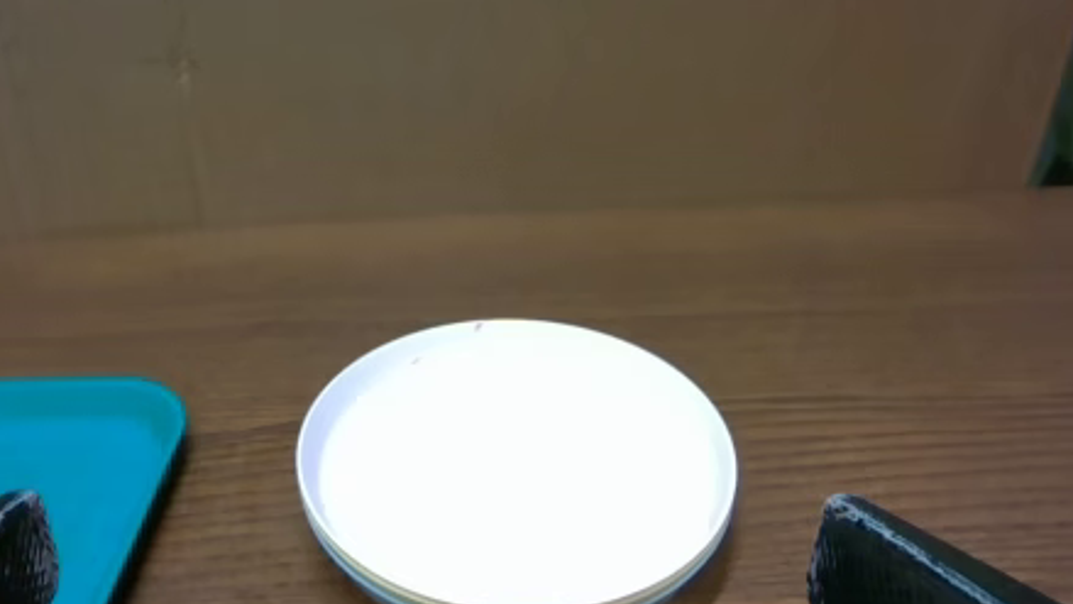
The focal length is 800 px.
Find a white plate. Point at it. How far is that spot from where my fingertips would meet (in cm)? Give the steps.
Where the fingertips would meet: pixel (426, 537), depth ≈ 9.5 cm
White plate: pixel (519, 473), depth ≈ 35.1 cm
Forward = object depth - fingertip depth = 35.1 - 9.5 = 25.6 cm
Right of the fingertips ≈ 4.1 cm
Down from the fingertips ≈ 6.6 cm
Total distance = √(forward² + right² + down²) = √(25.6² + 4.1² + 6.6²) = 26.8 cm
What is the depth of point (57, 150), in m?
0.618
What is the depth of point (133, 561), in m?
0.327
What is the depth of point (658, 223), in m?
0.599
